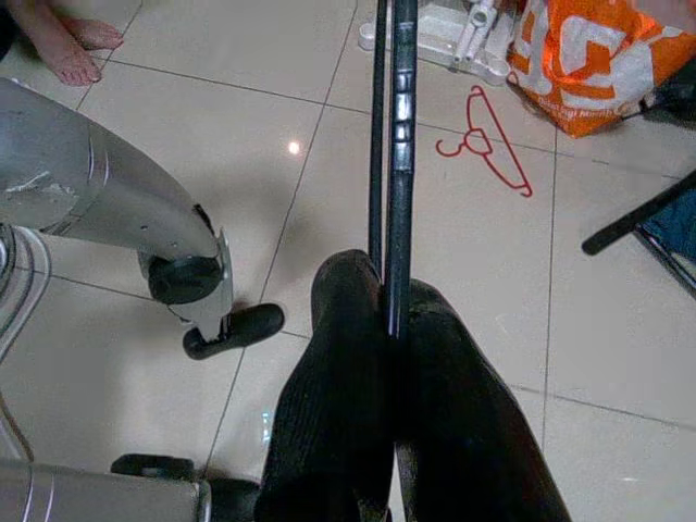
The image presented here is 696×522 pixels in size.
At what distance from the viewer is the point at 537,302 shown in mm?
884

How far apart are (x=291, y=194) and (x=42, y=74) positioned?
2.451 ft

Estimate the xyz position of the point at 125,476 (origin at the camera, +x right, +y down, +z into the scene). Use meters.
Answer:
(-0.181, 0.181, 0.360)

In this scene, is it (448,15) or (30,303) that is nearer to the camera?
(30,303)

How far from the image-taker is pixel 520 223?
0.951 m

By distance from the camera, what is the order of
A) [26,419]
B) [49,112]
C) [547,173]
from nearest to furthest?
[49,112]
[26,419]
[547,173]

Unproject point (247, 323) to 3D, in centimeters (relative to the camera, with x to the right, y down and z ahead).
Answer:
(-18.3, 12.5, 81.4)

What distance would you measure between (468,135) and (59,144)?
0.904 m

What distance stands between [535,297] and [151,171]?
757 millimetres

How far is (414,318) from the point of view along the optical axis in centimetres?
7.4

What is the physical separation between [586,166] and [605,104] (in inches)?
5.54

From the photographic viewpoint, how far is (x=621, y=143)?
1.034 m

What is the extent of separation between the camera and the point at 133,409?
79.5 centimetres

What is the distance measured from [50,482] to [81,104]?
1061 mm

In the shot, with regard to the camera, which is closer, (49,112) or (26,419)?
(49,112)

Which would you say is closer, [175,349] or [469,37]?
[175,349]

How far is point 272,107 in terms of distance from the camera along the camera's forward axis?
1083 mm

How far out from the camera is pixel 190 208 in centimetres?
48.8

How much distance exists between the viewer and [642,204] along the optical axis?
950mm

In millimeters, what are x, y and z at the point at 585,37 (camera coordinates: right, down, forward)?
(476, -433, 865)

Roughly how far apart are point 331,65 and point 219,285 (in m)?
0.791

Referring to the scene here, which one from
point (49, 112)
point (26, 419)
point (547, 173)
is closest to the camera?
point (49, 112)

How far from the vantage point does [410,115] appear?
0.247 ft
